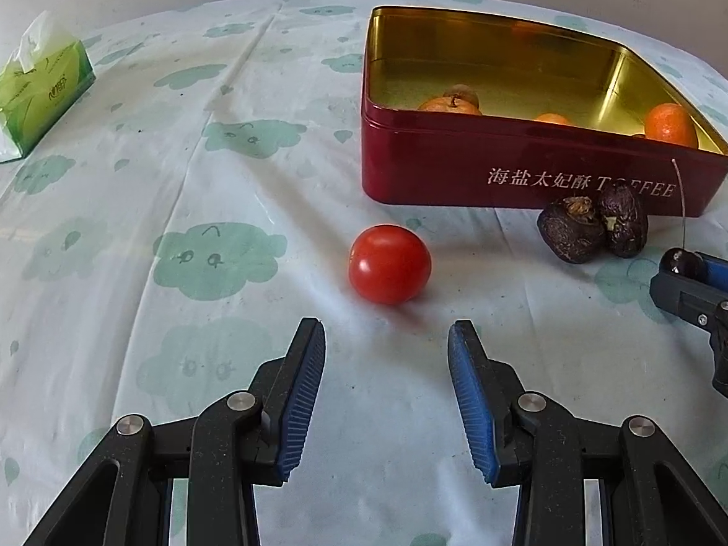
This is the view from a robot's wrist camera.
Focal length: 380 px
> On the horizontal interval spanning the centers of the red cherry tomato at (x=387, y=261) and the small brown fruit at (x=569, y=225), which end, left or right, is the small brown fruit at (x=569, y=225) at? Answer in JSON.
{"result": "right"}
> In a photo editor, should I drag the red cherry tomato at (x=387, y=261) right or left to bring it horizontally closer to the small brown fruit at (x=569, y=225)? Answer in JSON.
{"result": "right"}
